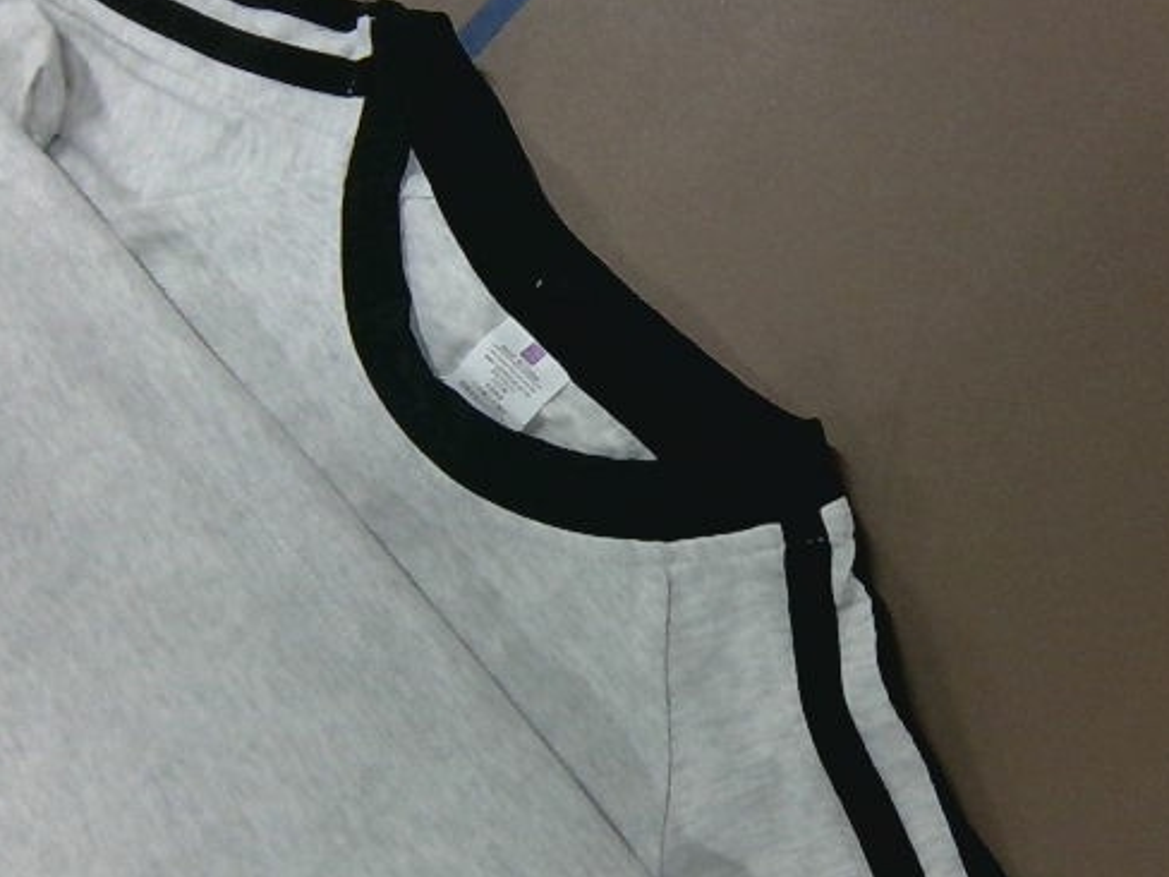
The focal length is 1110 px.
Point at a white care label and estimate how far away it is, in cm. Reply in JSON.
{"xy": [509, 377], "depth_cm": 30.3}
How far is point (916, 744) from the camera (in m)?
0.261
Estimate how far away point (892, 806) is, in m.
0.262
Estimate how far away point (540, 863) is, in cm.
28.1
